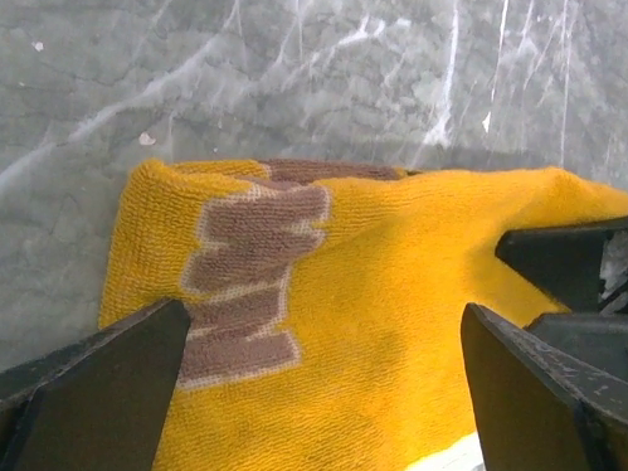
From the look of it, the spot at (71, 470) is 9.2 centimetres from the camera.
The z-distance from the camera to the spot at (593, 53) is 32.5 centimetres.
From the spot at (525, 344) to the spot at (239, 171) it is 9.2 centimetres.
For the spot at (239, 171) versus the spot at (86, 470), closer to the camera is the spot at (86, 470).
The spot at (71, 470) and the spot at (61, 214) sit about 6.8 centimetres from each other.
